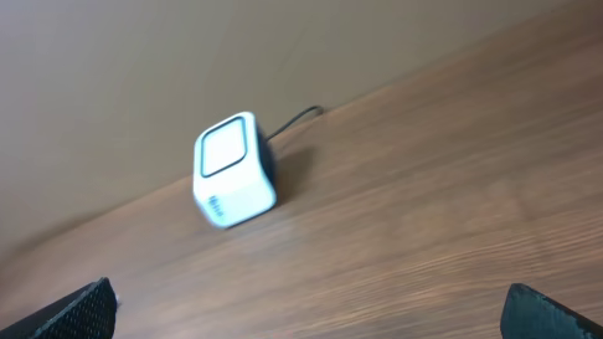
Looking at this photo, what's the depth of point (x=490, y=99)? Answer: 16.9 inches
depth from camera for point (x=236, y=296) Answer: 15.4 inches
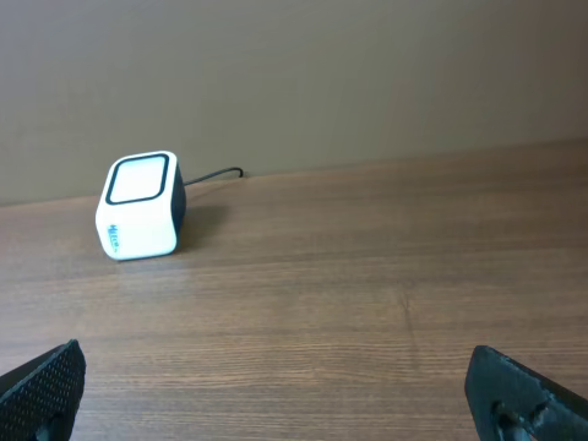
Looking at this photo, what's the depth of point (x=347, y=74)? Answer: 21.6 inches
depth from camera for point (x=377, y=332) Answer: 12.6 inches
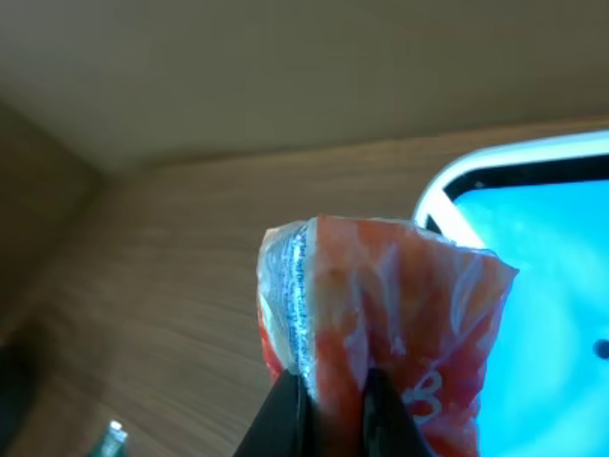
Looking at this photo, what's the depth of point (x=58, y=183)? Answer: 31.5 inches
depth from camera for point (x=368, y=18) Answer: 10.1 inches
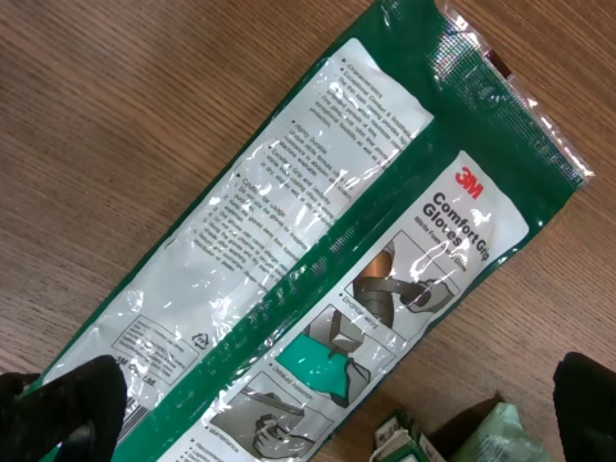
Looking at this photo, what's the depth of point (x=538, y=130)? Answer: 7.9 inches
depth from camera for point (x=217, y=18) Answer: 7.3 inches
